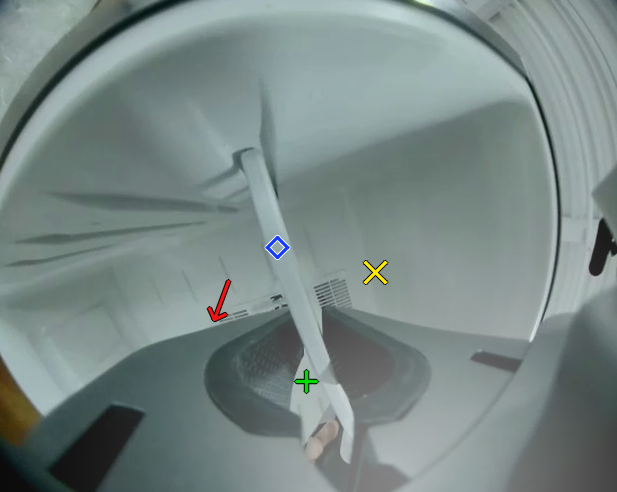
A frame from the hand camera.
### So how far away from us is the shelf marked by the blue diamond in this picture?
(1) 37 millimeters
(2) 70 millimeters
2

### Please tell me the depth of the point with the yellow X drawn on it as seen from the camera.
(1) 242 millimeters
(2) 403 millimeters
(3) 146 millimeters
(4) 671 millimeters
1

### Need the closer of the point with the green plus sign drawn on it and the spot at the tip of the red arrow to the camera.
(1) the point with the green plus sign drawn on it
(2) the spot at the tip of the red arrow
2

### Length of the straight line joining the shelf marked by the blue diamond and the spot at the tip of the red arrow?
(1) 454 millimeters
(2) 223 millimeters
2

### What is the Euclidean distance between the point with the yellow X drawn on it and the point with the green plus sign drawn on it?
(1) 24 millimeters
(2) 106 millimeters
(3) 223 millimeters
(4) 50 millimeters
3

